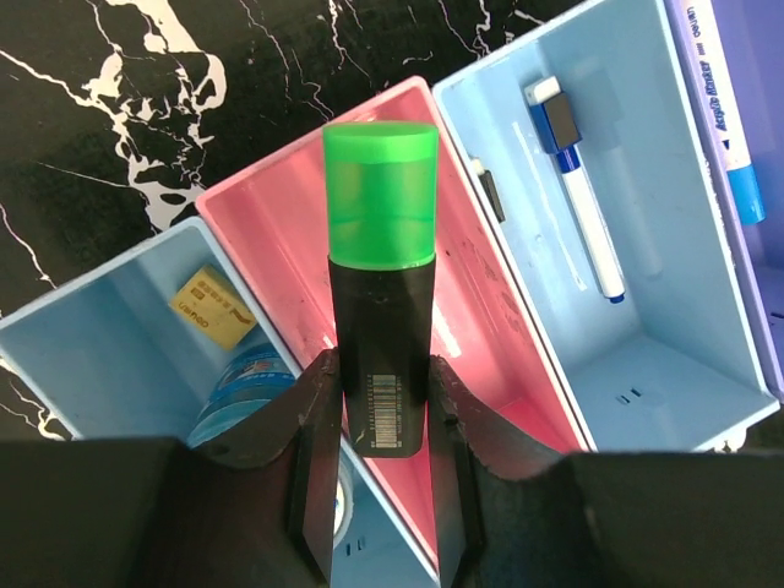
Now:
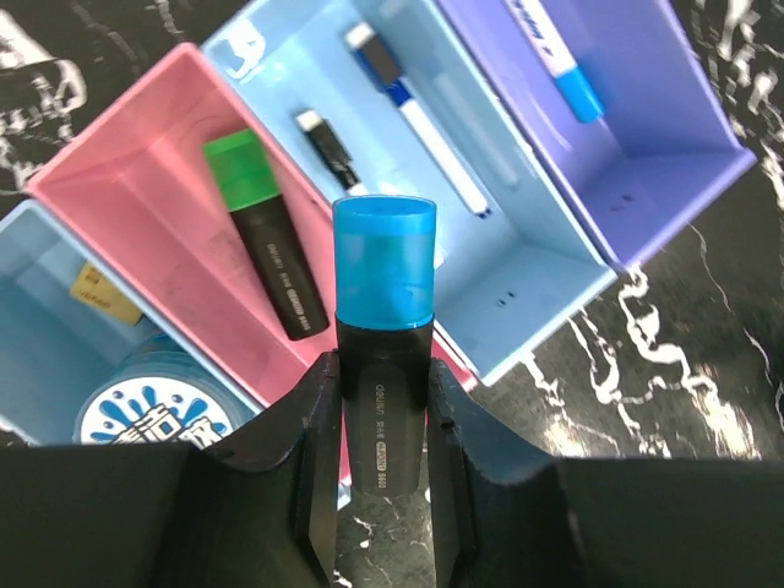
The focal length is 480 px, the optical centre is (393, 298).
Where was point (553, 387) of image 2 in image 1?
hidden
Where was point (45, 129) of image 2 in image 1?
[173, 124]
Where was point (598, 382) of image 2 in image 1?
hidden
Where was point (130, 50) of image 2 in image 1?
[284, 58]
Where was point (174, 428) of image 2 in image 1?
hidden
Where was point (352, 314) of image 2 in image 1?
moved
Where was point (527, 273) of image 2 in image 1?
[656, 374]
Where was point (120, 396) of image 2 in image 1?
hidden
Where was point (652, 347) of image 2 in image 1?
hidden
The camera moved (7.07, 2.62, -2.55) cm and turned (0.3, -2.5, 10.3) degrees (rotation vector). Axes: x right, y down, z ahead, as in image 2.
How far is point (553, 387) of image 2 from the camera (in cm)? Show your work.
In image 1: hidden, so can't triangulate
Depth: about 30.6 cm
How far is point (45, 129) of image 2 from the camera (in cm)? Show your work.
In image 1: (173, 124)
Lens distortion: small
Corrected for the turn = (173, 124) rotated by (-0.3, 2.5, -10.3) degrees = (172, 170)
Shift in x = 172 - 45 = 127 px
Pixels from centre = 172 - 393 = -221 px
Depth = (focal length * move right - pixels from centre * move ahead) / shift = (480 * 7.07 - (-221) * (-2.55)) / 127 = (3393.6 - 563.55) / 127 = 2830.05 / 127 = 22.3 cm
